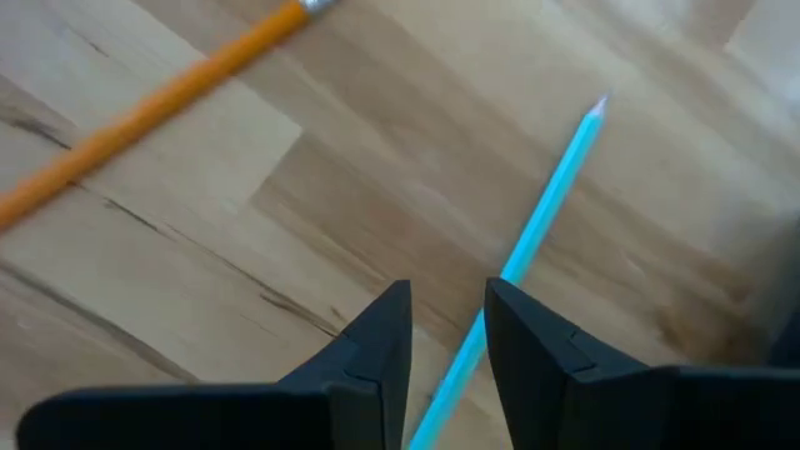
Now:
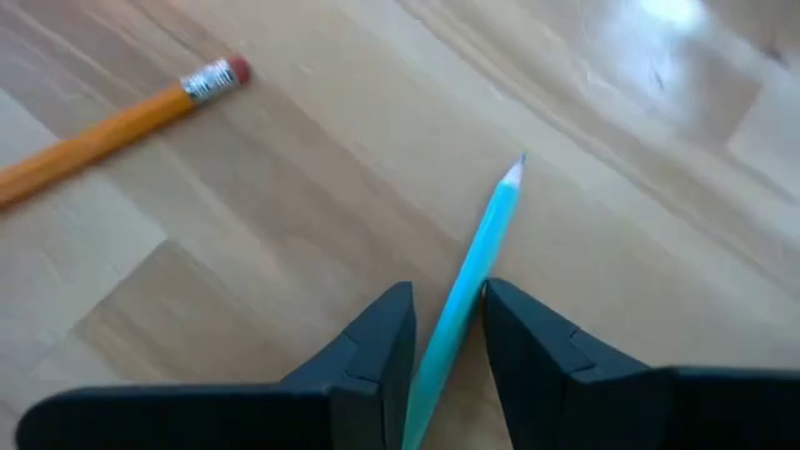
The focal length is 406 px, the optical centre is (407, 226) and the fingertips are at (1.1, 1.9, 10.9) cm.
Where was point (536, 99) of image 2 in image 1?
[582, 13]
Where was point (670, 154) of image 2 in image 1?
[679, 50]
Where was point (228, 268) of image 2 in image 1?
[352, 152]
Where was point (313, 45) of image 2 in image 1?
out of view
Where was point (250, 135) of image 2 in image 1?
[353, 45]
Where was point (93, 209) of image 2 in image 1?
[237, 108]
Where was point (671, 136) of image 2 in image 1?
[682, 37]
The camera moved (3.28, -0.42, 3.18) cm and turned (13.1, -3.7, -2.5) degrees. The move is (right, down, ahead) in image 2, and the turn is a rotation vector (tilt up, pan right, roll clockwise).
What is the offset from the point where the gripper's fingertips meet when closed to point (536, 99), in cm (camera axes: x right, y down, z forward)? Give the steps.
In image 1: (582, 13)
Lens distortion: small
Corrected for the turn = (582, 13) rotated by (-13.1, 3.7, 2.5) degrees = (604, 124)
Parallax in x = 604 - 536 = 68 px
Pixels from centre = 604 - 407 = 197 px
Depth = (focal length · move right - pixels from centre · move ahead) / parallax = (406 · 3.28 - 197 · 3.18) / 68 = (1331.68 - 626.46) / 68 = 705.22 / 68 = 10.4 cm
Right of the camera = (x - centre x) · depth / focal length = (536 - 407) · 10.4 / 406 = 3.3 cm
Down from the camera = (y - centre y) · depth / focal length = (99 - 226) · 10.4 / 406 = -3.3 cm
From the fingertips = (right, down, depth) - fingertips = (3.3, -3.3, 10.4) - (1.1, 1.9, 10.9) = (2.2, -5.2, -0.5) cm
Would closing now pinch that exact spot? no
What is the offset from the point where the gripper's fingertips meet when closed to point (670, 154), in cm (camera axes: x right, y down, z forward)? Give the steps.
In image 1: (679, 50)
Lens distortion: small
Corrected for the turn = (679, 50) rotated by (-13.1, 3.7, 2.5) degrees = (704, 159)
Parallax in x = 704 - 670 = 34 px
Pixels from centre = 704 - 407 = 297 px
Depth = (focal length · move right - pixels from centre · move ahead) / parallax = (406 · 3.28 - 297 · 3.18) / 34 = (1331.68 - 944.46) / 34 = 387.22 / 34 = 11.4 cm
Right of the camera = (x - centre x) · depth / focal length = (670 - 407) · 11.4 / 406 = 7.4 cm
Down from the camera = (y - centre y) · depth / focal length = (154 - 226) · 11.4 / 406 = -2.0 cm
From the fingertips = (right, down, depth) - fingertips = (7.4, -2.0, 11.4) - (1.1, 1.9, 10.9) = (6.3, -3.9, 0.5) cm
Would closing now pinch that exact spot? no
